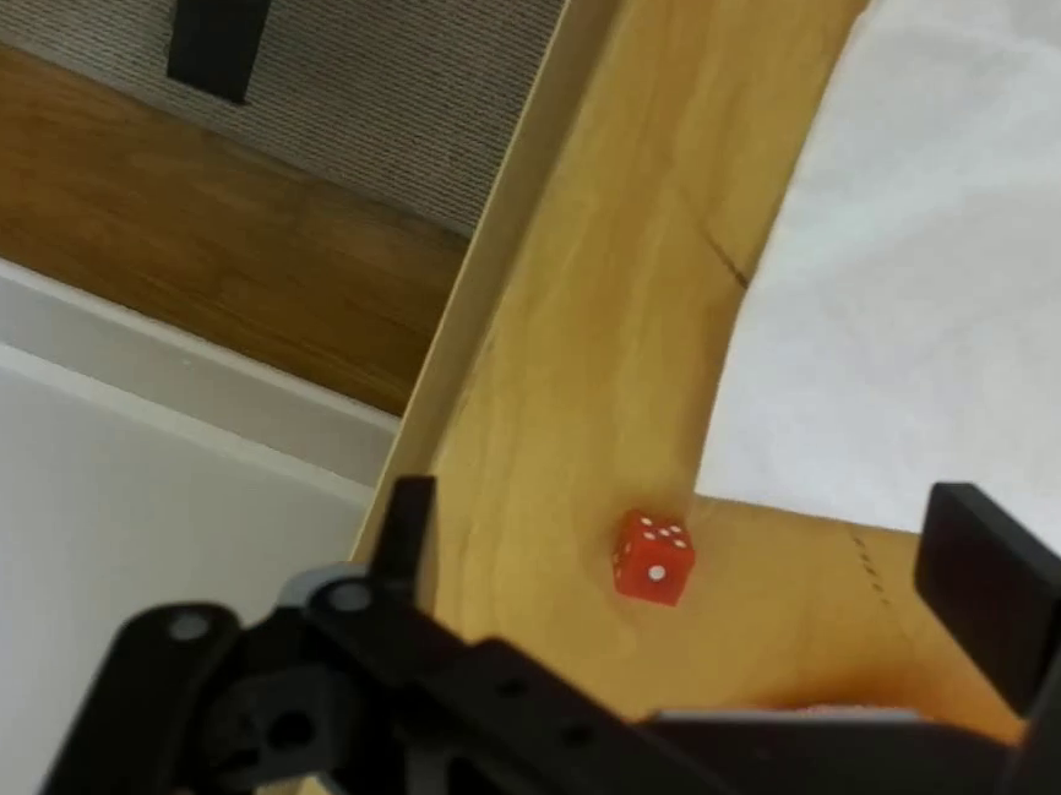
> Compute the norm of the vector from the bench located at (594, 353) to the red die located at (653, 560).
0.050 meters
